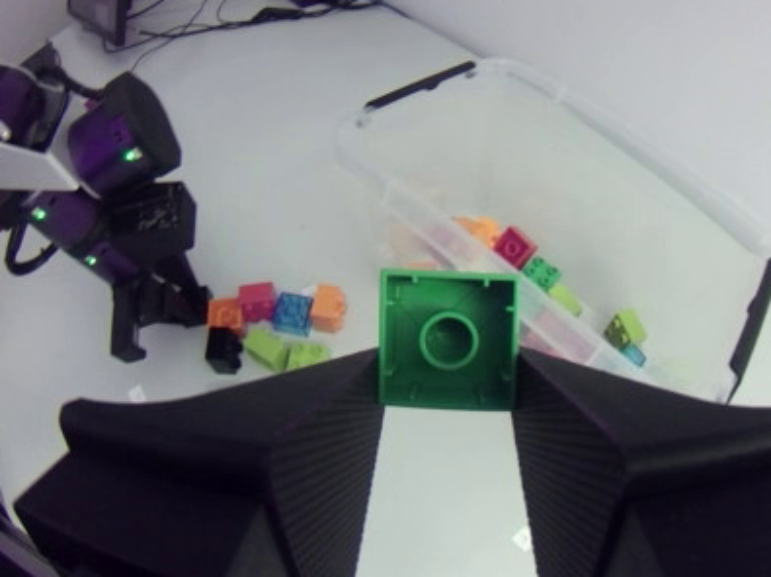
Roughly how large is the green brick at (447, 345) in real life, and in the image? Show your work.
True size ≈ 3.2 cm
Endpoints: (446, 408), (450, 272)
Size in pixels = sqrt((450 - 446)^2 + (408 - 272)^2) = 136 px
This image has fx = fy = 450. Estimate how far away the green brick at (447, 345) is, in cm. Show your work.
Depth = focal length * true size / size in pixels = 450 * 3.2 / 136 = 10.6 cm
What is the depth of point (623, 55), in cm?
53.5
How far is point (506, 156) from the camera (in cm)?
41.6
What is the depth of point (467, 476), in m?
0.309
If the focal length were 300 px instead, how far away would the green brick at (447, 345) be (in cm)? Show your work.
Depth = focal length * true size / size in pixels = 300 * 3.2 / 136 = 7.1 cm
